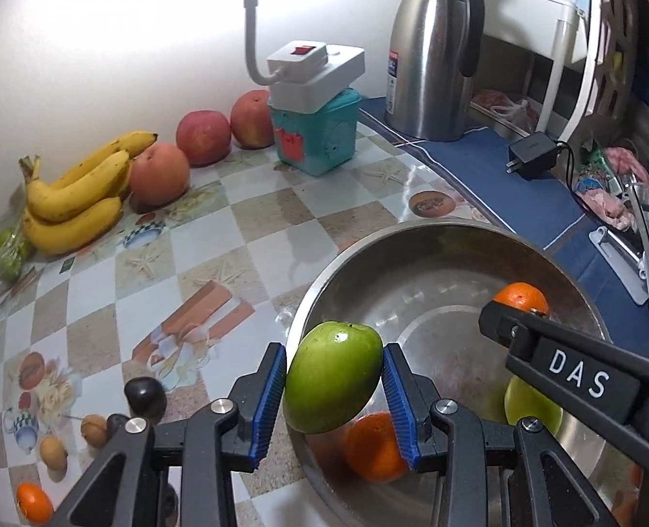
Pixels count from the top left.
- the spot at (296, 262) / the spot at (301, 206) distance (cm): 7.0
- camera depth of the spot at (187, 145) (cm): 31.3
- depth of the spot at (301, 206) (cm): 27.8
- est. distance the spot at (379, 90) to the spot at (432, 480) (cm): 56.5
